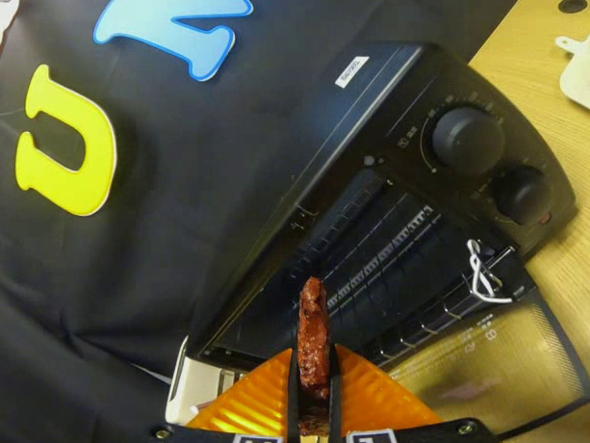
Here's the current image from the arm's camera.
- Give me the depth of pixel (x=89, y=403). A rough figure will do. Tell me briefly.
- The depth is 30 in.
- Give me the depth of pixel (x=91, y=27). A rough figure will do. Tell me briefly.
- The depth is 15 in.
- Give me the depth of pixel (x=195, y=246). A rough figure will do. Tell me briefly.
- The depth is 26 in.
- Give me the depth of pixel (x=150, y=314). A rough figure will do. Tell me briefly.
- The depth is 30 in.
